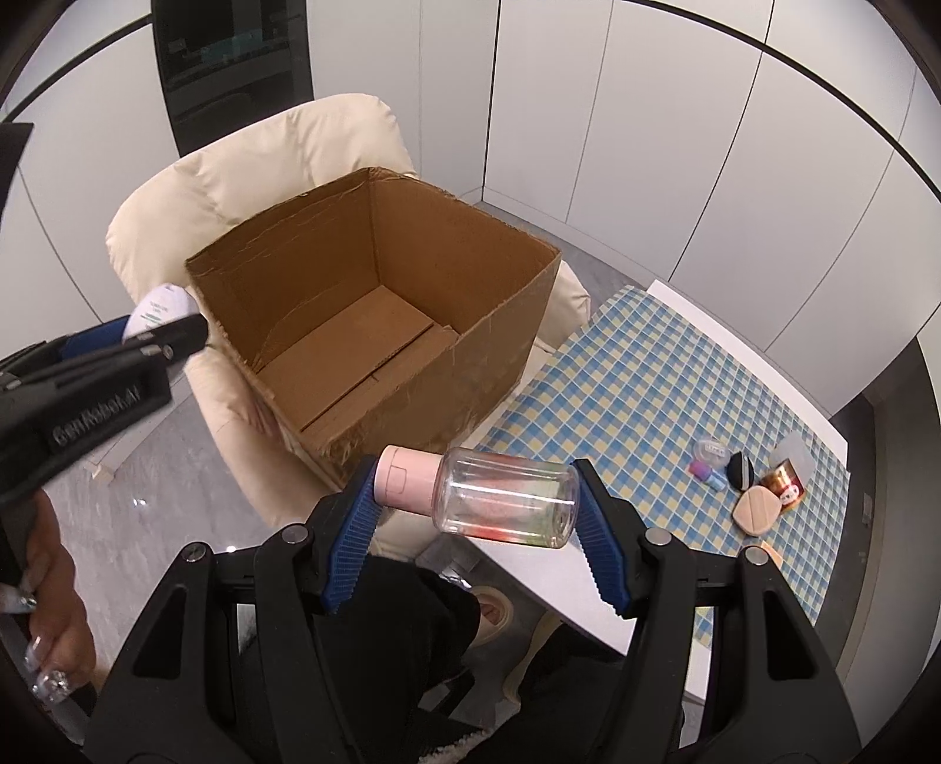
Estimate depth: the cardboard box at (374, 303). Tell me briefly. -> The cardboard box at (374, 303) sits about 21.7 in away.
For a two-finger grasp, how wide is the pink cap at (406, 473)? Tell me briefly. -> Approximately 0.7 in.
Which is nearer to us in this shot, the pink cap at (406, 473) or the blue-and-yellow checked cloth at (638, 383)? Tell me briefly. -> It looks like the pink cap is nearer.
